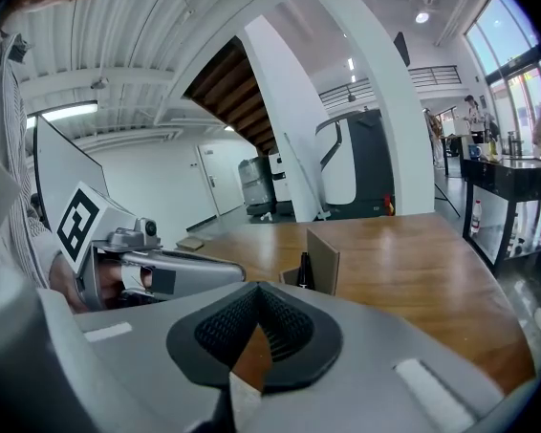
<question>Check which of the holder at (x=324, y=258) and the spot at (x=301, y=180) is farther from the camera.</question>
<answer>spot at (x=301, y=180)</answer>
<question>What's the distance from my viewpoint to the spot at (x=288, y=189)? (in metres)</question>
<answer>1.96</answer>
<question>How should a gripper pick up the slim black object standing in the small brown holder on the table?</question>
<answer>Grip it gently and lift straight up</answer>
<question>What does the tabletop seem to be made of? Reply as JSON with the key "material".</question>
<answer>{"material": "wood"}</answer>
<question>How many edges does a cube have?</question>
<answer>A cube has 12 edges.</answer>
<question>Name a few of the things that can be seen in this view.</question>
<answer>Table, door, staircase, railing, windows, ceiling lights</answer>
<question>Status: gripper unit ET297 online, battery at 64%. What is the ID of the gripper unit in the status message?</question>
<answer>ET297</answer>
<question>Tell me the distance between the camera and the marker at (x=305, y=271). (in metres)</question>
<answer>0.21</answer>
